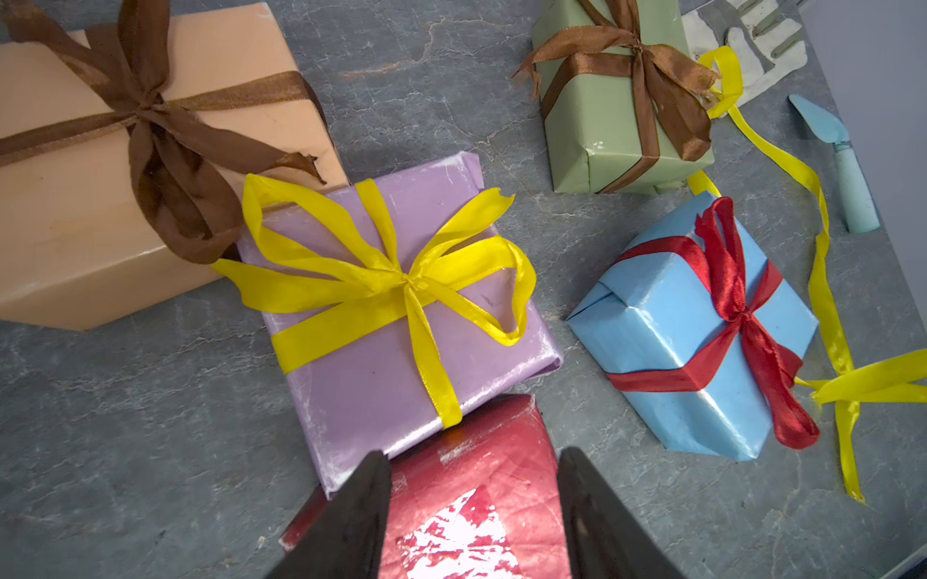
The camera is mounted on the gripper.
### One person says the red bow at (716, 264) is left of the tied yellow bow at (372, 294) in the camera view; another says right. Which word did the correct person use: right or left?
Right.

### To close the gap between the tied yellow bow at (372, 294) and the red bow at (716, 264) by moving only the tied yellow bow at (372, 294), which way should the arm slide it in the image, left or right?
Right.

